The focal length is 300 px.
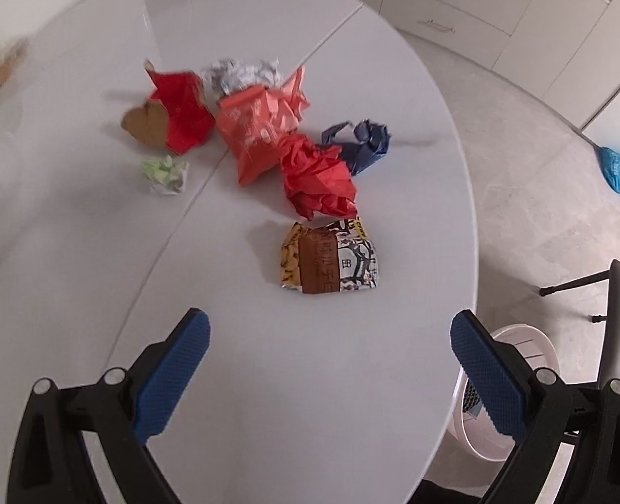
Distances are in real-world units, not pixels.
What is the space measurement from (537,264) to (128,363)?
4.567 feet

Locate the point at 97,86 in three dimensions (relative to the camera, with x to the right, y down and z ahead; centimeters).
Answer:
(-27.5, -20.1, 26.6)

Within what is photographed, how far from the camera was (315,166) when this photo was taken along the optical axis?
19.2 centimetres

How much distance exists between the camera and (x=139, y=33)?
0.999ft

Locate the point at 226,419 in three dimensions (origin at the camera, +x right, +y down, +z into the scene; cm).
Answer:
(-5.8, 11.3, 17.5)

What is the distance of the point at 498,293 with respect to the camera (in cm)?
97.5

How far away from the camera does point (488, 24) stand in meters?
1.104

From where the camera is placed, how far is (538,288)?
3.243 feet

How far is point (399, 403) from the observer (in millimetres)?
182

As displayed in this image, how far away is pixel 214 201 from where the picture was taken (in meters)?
0.222

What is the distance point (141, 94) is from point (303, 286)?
27.3 centimetres

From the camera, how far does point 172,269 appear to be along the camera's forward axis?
20.4cm

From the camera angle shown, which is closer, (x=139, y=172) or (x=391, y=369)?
(x=391, y=369)

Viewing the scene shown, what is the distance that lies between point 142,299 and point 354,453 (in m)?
0.185

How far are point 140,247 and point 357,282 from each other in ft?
0.543

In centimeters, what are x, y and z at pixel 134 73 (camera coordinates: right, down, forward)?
(-22.0, -21.1, 27.2)

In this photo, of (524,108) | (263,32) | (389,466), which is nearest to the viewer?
(389,466)

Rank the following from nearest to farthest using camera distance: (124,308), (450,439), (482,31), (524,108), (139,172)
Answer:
(124,308) → (139,172) → (450,439) → (482,31) → (524,108)

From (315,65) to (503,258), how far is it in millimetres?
1095

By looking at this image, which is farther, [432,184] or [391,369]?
[432,184]

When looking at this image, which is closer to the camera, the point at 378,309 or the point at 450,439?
the point at 378,309

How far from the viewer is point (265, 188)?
0.228 m

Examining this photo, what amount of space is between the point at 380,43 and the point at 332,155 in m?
0.234
